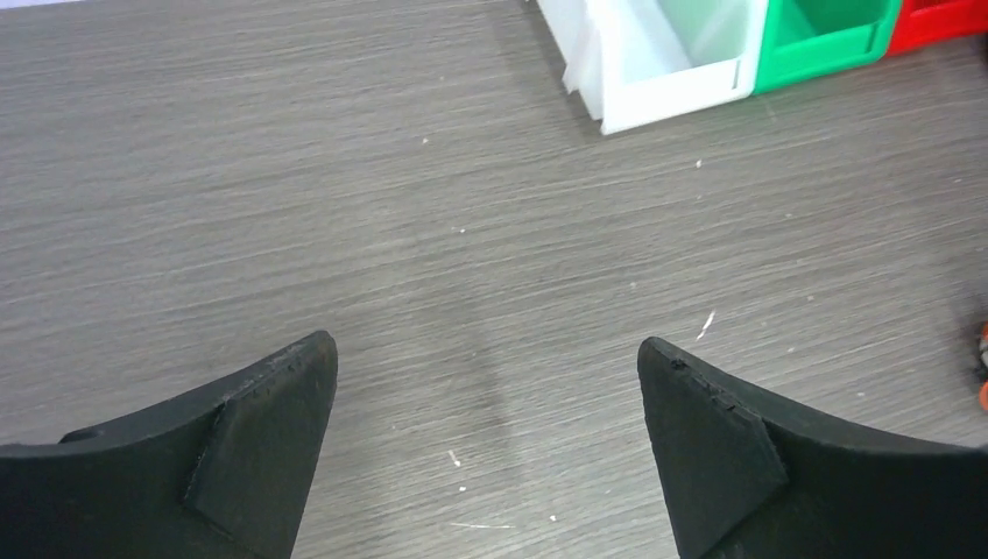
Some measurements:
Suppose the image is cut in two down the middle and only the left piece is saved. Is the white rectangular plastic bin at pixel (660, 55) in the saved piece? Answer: no
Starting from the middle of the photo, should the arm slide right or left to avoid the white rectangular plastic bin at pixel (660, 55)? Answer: left
